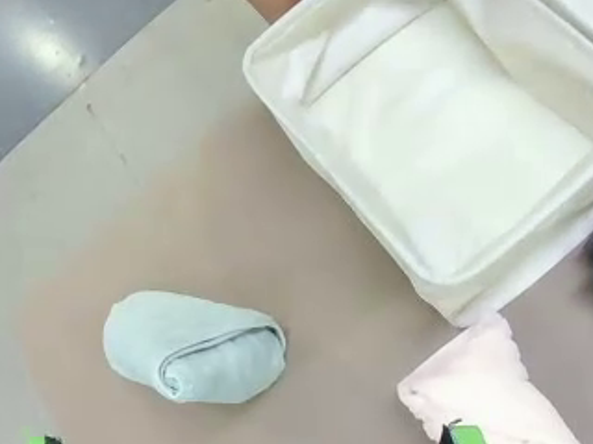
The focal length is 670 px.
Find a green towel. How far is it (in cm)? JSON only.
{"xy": [197, 348], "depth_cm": 52.9}
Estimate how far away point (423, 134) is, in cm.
59.9
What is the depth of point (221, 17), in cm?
184.0
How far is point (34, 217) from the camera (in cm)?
193.0
